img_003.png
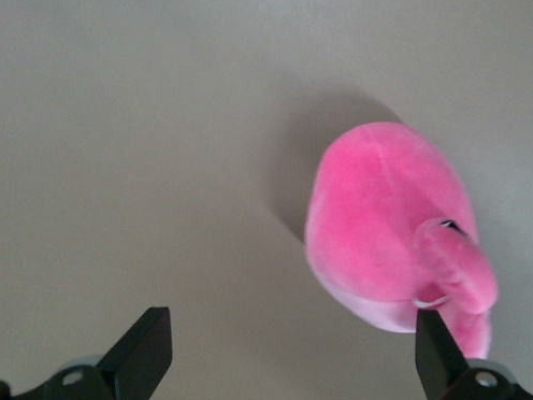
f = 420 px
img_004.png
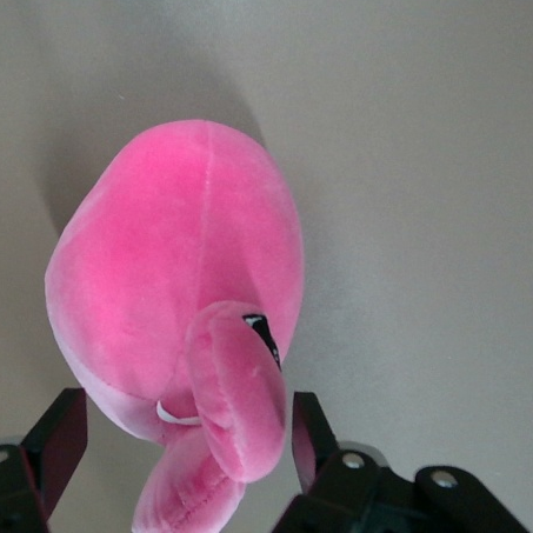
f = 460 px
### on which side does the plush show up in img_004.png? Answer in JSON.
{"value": "left"}

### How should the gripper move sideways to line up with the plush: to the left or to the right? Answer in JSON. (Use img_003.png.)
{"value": "right"}

